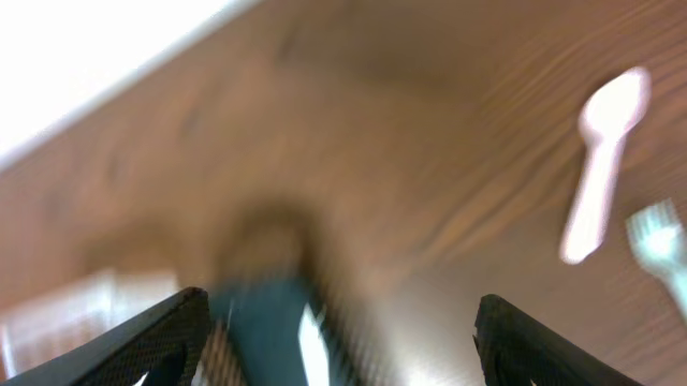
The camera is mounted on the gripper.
How should I move — left/right, up/down — so the gripper aims at the white spoon at 614,110? A rough figure will do.
=> Right: 25 centimeters, then up: 1 centimeter.
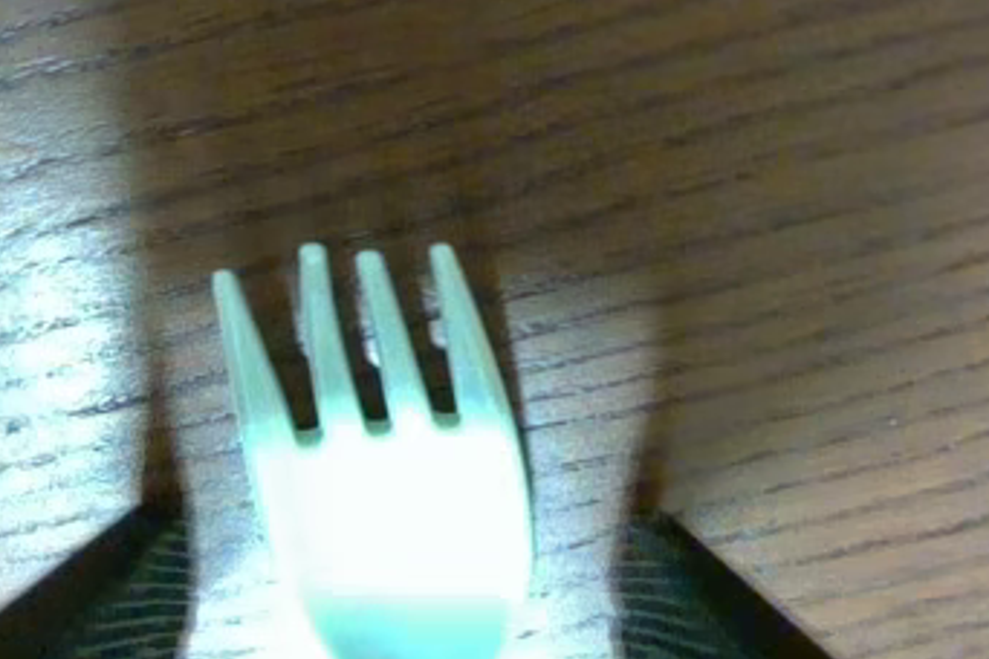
How should I move — left/right, up/down — so the gripper aims at the fork? A rough figure will do.
=> Left: 0 centimeters, then up: 1 centimeter.
